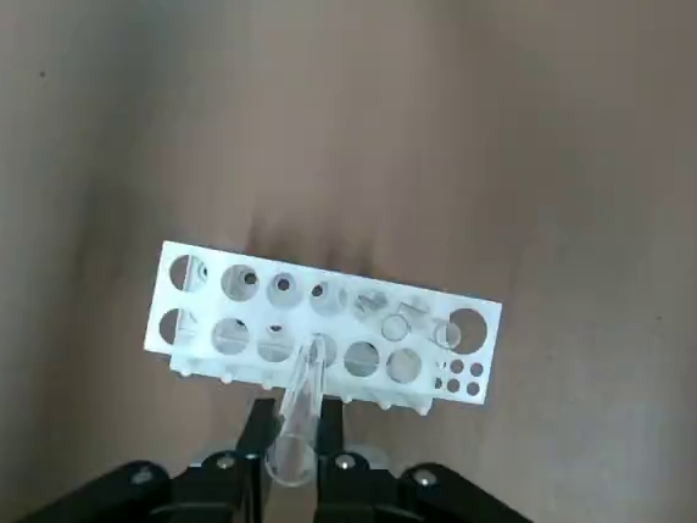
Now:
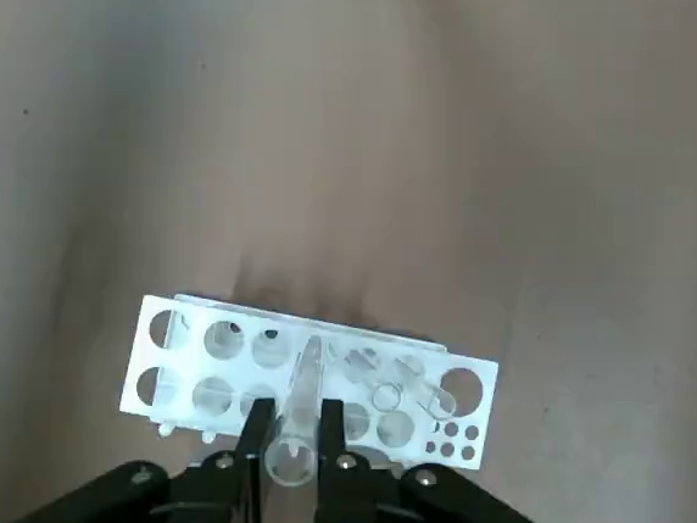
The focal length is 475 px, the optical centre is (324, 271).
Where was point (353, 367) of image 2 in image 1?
[363, 309]
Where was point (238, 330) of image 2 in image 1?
[253, 271]
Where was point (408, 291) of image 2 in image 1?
[415, 241]
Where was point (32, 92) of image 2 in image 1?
[49, 52]
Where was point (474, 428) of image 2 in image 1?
[479, 365]
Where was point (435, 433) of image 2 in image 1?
[442, 370]
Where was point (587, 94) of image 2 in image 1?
[591, 45]
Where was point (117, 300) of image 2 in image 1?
[137, 252]
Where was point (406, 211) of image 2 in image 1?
[412, 164]
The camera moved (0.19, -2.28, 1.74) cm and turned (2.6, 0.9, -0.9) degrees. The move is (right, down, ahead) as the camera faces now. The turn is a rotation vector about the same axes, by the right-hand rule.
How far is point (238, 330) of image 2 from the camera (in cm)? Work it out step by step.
Match in image 1: (253, 271)
Lens distortion: small
Corrected for the turn = (253, 271) rotated by (-2.6, -0.9, 0.9) degrees = (245, 291)
Shift in y = 291 − 330 = -39 px
Pixels from centre = 291 − 271 = 20 px
Depth = (focal length × move down − pixels from centre × move ahead) ÷ shift = (475 × (-2.28) − 20 × 1.74) ÷ (-39) = (-1083 − 34.8) ÷ (-39) = -1117.8 ÷ (-39) = 28.7 cm
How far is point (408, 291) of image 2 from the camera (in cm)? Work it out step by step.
Match in image 1: (415, 241)
Lens distortion: small
Corrected for the turn = (415, 241) rotated by (-2.6, -0.9, 0.9) degrees = (407, 264)
Shift in y = 264 − 291 = -27 px
Pixels from centre = 264 − 271 = -7 px
Depth = (focal length × move down − pixels from centre × move ahead) ÷ shift = (475 × (-2.28) − (-7) × 1.74) ÷ (-27) = (-1083 − (-12.18)) ÷ (-27) = -1070.82 ÷ (-27) = 39.7 cm
